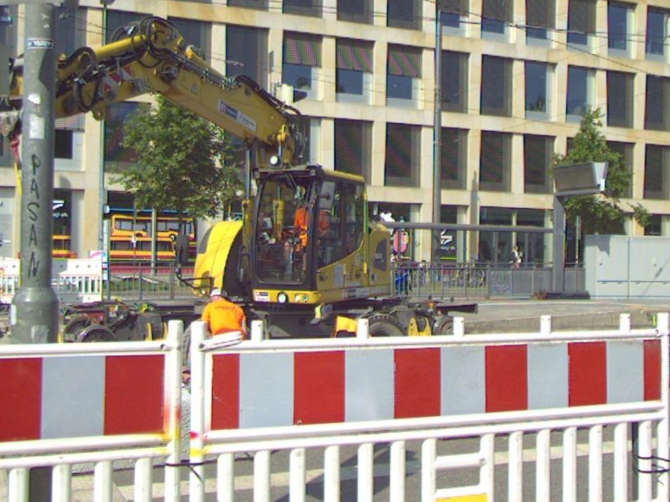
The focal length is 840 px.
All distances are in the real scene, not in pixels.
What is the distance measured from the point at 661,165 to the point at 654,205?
8.05 ft

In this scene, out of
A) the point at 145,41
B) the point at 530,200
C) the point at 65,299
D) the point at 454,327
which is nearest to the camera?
the point at 65,299

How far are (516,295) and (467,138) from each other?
70.9 ft

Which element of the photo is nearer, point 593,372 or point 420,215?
point 593,372

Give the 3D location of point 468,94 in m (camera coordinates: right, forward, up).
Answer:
(6.71, 42.66, 7.60)

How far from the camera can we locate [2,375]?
12.2 meters

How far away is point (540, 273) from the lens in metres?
23.3

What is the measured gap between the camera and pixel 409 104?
4115cm

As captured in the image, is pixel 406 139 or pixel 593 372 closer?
pixel 593 372

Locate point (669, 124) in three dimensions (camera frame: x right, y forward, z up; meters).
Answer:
(18.81, 48.39, 6.90)

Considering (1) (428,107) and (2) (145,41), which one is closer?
(2) (145,41)

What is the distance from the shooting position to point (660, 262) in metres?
23.9

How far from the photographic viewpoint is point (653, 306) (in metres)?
18.2

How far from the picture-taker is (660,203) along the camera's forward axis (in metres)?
48.2

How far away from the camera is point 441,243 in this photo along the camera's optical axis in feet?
139

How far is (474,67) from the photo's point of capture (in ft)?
140

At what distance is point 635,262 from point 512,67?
72.9 feet

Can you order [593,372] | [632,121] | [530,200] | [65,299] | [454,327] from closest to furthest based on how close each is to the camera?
[65,299] → [593,372] → [454,327] → [530,200] → [632,121]

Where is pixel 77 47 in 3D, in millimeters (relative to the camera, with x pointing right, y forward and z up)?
(-819, 2610, 625)

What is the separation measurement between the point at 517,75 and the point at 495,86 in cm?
152

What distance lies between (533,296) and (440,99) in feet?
72.2

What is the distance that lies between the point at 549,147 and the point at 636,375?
4283 cm

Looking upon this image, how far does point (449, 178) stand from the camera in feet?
140
